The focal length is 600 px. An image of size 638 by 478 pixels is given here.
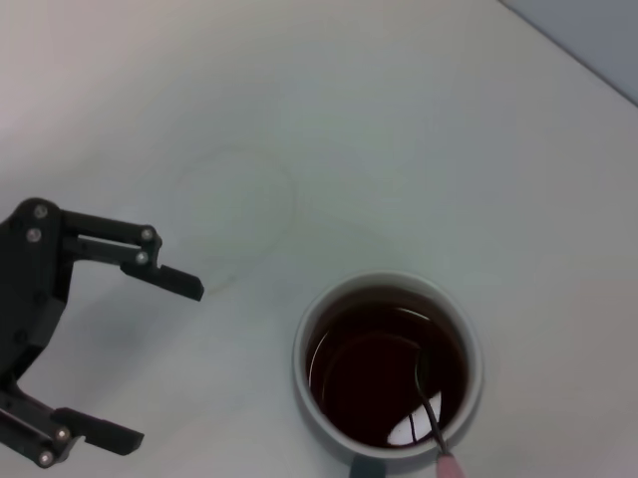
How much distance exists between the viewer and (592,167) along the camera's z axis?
36.8cm

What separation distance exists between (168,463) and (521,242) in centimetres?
23.3

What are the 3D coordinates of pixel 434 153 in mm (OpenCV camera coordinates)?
(68, -54, 379)

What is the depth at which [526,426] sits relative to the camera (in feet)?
1.046

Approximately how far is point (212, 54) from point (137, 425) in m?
0.246

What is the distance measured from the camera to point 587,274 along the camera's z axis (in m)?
0.345

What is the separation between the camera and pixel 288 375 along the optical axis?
337 mm

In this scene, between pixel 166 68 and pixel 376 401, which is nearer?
pixel 376 401

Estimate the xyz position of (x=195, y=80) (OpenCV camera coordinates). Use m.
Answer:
(-0.088, -0.109, 0.411)

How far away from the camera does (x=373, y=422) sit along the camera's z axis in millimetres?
322

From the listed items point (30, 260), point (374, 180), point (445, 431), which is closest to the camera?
point (30, 260)

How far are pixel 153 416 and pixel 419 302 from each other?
0.160m

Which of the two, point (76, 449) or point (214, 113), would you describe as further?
point (214, 113)

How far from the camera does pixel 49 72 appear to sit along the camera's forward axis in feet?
1.384

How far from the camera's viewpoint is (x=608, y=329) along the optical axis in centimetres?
33.4

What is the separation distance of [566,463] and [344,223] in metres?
0.176

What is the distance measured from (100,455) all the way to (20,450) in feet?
0.388

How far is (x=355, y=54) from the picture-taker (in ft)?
1.346

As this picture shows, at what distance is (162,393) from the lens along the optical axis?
338mm

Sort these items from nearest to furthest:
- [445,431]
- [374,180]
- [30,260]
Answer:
[30,260], [445,431], [374,180]

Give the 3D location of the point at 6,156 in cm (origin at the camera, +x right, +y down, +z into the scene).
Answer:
(-20.9, -5.5, 39.9)

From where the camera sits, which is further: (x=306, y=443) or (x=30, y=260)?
(x=306, y=443)

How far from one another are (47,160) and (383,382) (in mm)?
257
